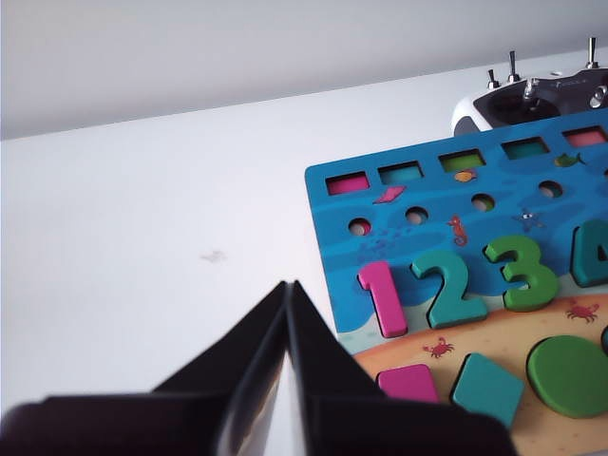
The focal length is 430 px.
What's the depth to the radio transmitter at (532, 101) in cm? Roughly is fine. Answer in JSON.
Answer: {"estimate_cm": 31}
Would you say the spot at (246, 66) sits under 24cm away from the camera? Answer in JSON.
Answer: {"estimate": false}
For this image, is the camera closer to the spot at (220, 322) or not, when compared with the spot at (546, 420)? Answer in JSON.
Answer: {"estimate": false}
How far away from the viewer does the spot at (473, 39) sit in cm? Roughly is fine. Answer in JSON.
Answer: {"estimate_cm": 51}
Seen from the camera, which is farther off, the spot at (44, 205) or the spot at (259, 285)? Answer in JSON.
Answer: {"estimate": "spot at (44, 205)"}
